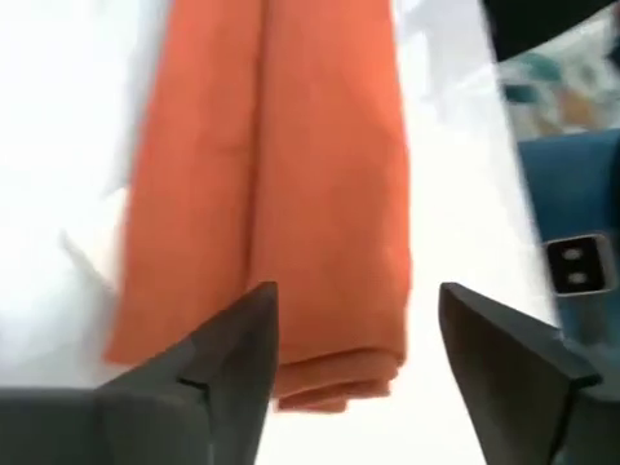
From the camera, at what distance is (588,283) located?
0.30m

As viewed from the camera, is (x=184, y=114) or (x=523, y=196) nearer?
(x=184, y=114)

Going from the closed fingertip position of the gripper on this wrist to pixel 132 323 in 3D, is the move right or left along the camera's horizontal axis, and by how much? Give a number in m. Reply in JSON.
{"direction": "left", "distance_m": 0.066}

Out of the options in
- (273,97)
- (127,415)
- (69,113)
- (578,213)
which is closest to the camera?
(127,415)

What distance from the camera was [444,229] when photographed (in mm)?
243

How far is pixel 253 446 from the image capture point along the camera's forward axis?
0.08 meters

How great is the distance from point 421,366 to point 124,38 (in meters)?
0.19

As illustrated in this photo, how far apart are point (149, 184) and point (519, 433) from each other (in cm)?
12.1

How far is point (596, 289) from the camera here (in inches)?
11.80

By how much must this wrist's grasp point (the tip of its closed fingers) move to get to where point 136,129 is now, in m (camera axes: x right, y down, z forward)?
(-0.070, -0.053, 0.028)

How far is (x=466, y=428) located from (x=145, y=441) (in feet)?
0.71

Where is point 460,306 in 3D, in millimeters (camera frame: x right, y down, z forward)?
(33, 16, 92)

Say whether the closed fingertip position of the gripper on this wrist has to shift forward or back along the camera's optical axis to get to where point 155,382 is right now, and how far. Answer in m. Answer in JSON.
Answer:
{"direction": "back", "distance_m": 0.050}

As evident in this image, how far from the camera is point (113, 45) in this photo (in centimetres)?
13.8

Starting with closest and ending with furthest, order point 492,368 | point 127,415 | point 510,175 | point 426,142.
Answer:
point 127,415
point 492,368
point 426,142
point 510,175

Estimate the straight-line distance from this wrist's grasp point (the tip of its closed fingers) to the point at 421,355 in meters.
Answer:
0.11

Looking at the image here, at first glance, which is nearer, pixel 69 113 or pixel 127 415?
pixel 127 415

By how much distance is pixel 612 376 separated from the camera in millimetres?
59

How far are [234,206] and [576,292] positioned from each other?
28.0 cm

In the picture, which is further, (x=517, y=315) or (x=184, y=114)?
(x=184, y=114)

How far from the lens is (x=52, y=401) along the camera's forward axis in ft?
0.12

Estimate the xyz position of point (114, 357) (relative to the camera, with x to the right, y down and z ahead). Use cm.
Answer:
(-5.5, 3.5, 11.8)

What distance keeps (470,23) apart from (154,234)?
320 mm

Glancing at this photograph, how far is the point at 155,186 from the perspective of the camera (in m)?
0.14

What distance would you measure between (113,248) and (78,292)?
0.61 inches

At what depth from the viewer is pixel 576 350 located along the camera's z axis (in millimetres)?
68

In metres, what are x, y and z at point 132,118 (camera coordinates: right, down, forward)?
(-0.057, -0.037, 0.137)
